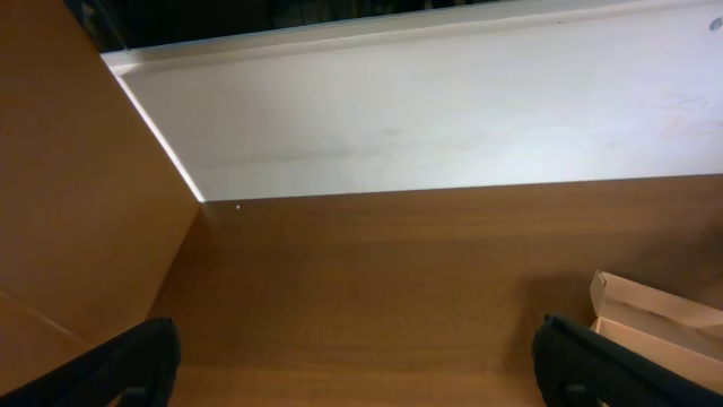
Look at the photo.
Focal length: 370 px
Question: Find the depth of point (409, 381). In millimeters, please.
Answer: 586 millimetres

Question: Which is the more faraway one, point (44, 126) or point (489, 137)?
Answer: point (489, 137)

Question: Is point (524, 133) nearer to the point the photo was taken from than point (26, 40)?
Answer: no

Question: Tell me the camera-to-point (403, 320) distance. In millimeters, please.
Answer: 661 millimetres

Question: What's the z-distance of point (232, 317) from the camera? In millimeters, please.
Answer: 716 millimetres

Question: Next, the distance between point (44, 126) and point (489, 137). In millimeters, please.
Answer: 789 millimetres

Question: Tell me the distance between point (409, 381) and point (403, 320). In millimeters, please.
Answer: 106 millimetres

